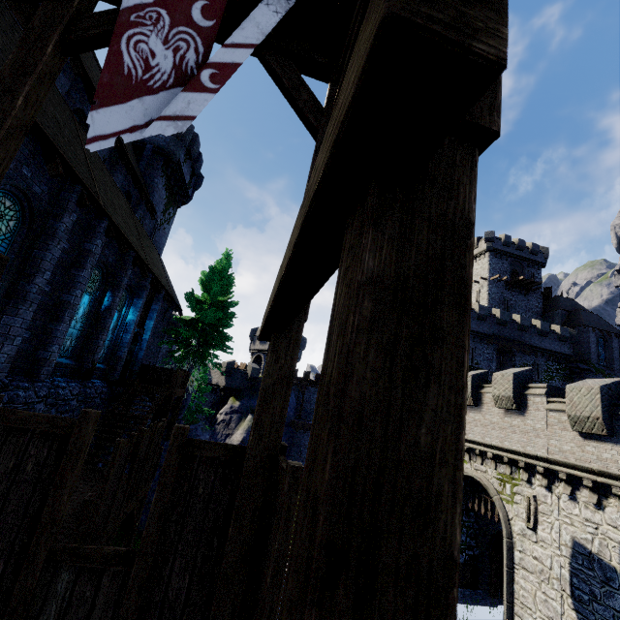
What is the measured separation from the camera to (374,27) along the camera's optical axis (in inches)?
23.8

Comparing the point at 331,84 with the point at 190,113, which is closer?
the point at 190,113

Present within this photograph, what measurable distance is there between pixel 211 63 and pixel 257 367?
3896 cm

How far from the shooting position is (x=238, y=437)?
34.8 m

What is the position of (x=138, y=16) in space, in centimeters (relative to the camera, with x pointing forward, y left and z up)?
(368, 204, 348)

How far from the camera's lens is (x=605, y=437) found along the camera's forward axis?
38.7 ft

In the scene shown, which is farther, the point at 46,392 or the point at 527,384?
the point at 527,384

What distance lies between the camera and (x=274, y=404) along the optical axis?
3.44 metres

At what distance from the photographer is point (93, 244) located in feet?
36.1

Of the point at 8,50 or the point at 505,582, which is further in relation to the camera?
the point at 505,582

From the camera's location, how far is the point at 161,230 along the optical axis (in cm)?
2645

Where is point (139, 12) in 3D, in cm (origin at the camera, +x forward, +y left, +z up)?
(368, 202, 354)

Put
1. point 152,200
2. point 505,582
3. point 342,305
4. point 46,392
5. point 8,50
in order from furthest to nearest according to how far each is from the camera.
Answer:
point 152,200 → point 505,582 → point 46,392 → point 8,50 → point 342,305

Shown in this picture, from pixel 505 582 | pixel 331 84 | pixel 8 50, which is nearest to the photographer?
pixel 331 84

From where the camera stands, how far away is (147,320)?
1923cm

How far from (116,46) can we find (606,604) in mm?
20107

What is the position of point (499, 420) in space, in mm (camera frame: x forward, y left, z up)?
(16641, -10166, -5954)

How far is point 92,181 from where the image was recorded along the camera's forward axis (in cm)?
1057

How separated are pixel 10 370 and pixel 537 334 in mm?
48360

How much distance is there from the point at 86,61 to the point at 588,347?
186 ft

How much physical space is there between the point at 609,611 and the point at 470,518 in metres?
9.43

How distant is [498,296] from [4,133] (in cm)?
5383

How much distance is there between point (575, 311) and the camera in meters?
44.6
